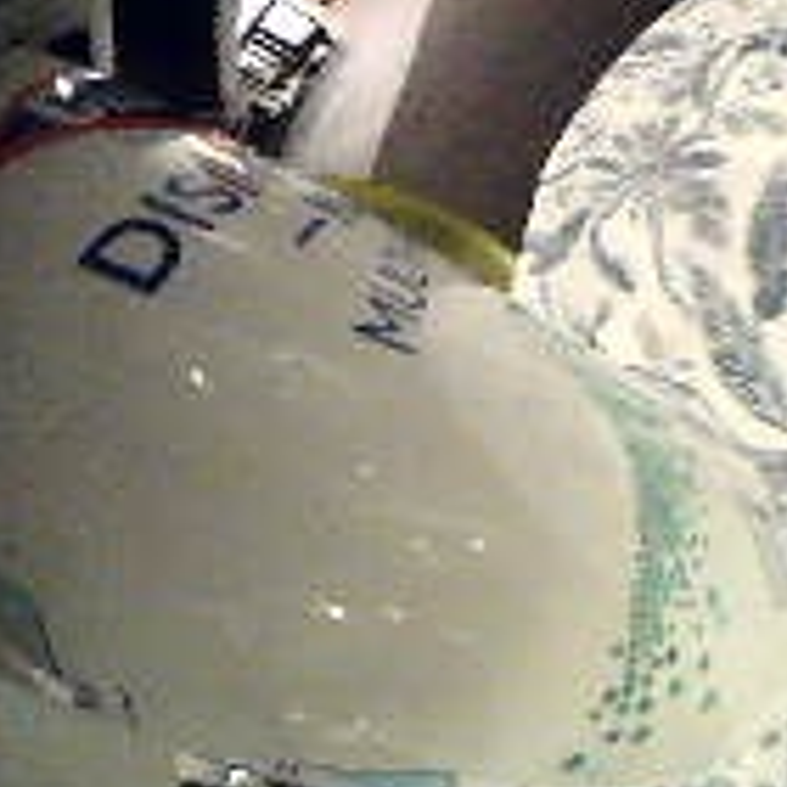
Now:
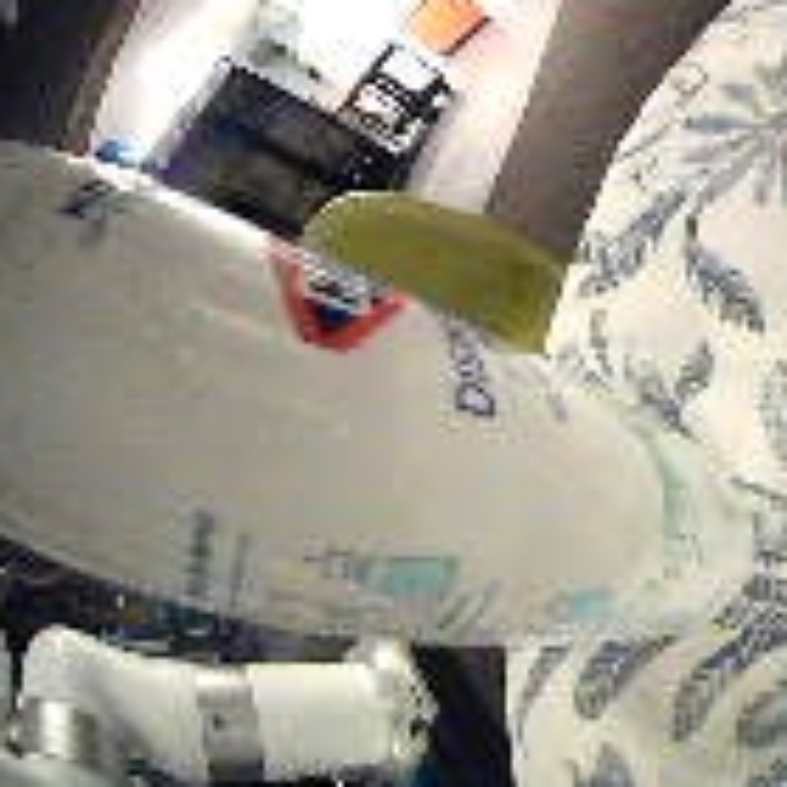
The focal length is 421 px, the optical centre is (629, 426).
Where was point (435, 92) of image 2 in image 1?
[314, 45]
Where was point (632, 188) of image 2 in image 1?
[556, 204]
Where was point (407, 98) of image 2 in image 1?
[286, 52]
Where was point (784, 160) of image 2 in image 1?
[646, 194]
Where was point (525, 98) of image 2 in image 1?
[411, 51]
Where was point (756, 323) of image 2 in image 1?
[630, 289]
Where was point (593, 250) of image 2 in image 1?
[535, 243]
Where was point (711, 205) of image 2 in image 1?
[605, 221]
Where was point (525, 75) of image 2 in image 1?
[411, 27]
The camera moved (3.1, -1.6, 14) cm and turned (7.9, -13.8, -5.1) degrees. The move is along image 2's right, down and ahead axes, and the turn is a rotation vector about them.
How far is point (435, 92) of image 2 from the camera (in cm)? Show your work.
Match in image 1: (314, 45)
Lens distortion: too large to triangulate
Depth ≈ 289.9 cm
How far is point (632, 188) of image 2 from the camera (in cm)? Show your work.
Match in image 1: (556, 204)
Lens distortion: too large to triangulate
Depth ≈ 18.3 cm
